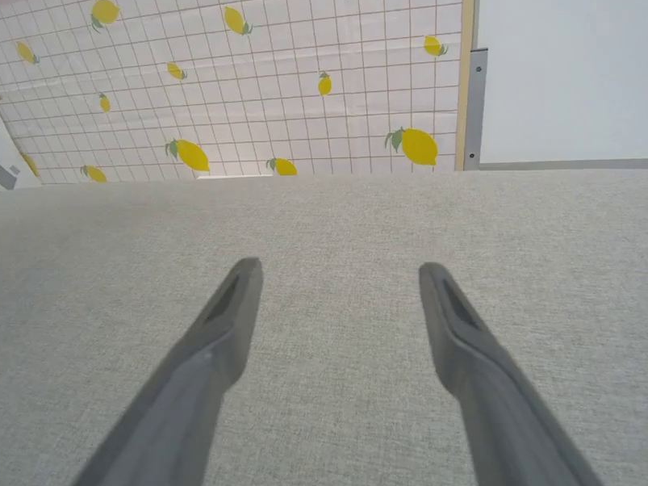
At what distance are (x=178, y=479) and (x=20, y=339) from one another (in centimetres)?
28.1

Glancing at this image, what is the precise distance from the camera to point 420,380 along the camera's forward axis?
0.675 ft

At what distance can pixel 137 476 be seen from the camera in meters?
0.06

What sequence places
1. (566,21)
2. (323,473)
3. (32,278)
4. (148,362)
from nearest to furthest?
1. (323,473)
2. (148,362)
3. (32,278)
4. (566,21)

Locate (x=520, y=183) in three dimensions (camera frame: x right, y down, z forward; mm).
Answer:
(191, -58, 381)

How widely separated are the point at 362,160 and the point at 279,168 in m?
0.21

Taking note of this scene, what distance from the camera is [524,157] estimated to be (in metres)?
1.04

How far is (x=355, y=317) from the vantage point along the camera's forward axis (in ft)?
0.81

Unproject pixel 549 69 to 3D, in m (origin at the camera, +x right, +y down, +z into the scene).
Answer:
(0.533, -0.408, 0.911)

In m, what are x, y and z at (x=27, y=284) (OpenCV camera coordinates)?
(-0.246, 0.035, 0.327)

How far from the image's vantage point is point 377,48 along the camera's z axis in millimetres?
800

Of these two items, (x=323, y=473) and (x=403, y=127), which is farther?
(x=403, y=127)

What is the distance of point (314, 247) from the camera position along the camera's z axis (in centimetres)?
31.7

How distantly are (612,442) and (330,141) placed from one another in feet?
2.76

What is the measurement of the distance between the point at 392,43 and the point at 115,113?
0.72m

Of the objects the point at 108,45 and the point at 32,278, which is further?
the point at 108,45

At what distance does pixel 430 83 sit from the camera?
2.668 feet

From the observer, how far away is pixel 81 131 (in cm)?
107.7

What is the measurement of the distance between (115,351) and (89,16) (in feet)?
3.15

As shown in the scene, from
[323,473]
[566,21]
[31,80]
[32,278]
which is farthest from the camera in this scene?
[31,80]

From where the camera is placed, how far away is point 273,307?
0.865 feet

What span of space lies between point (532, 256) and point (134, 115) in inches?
40.54

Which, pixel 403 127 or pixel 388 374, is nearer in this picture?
pixel 388 374
